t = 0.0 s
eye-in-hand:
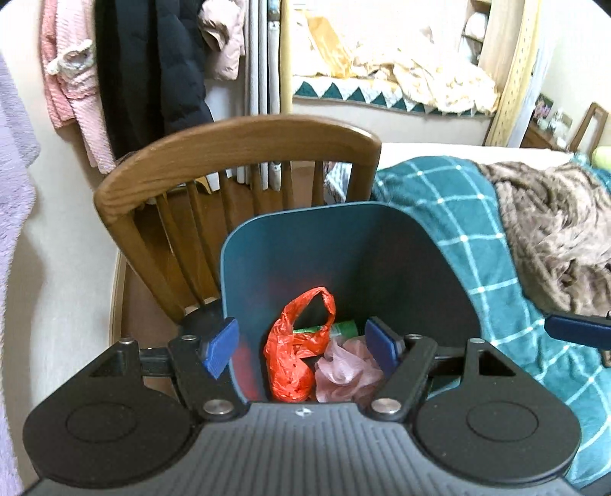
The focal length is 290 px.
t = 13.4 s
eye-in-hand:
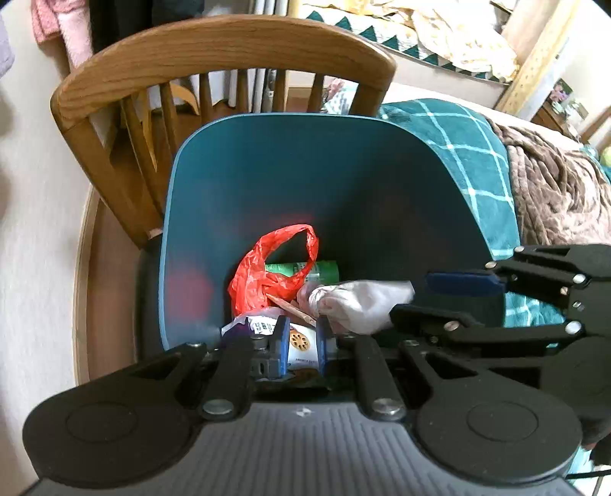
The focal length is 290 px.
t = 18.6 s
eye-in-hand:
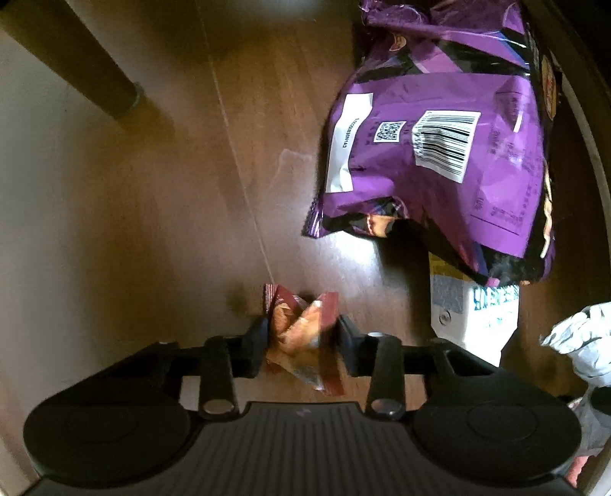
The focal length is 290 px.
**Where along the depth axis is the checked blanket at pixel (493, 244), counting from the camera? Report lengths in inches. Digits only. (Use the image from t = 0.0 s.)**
18.5

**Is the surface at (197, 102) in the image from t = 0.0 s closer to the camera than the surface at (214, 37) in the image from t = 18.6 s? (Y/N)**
N

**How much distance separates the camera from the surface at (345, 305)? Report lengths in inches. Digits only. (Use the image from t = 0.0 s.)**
18.1

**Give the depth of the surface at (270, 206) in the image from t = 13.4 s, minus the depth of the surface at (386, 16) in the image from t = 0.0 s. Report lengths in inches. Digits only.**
-42.6

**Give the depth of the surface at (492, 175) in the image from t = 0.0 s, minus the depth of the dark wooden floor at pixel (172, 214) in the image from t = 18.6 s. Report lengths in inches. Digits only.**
18.7

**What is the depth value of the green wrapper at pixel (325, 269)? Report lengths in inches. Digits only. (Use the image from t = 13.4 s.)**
16.7

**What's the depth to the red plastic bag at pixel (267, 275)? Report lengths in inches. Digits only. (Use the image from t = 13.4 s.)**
15.1

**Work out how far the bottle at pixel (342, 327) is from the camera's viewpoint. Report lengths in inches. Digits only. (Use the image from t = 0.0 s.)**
18.8

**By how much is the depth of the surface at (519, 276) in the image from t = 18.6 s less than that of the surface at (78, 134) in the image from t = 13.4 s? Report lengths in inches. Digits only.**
5.2

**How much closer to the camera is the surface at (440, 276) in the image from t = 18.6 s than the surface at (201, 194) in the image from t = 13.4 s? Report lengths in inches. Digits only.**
2.8

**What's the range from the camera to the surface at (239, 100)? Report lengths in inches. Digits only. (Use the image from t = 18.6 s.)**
6.6

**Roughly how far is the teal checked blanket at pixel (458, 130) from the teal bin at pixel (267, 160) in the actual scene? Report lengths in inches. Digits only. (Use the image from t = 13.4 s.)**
16.5

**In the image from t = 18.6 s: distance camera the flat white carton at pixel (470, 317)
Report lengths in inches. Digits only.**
5.1

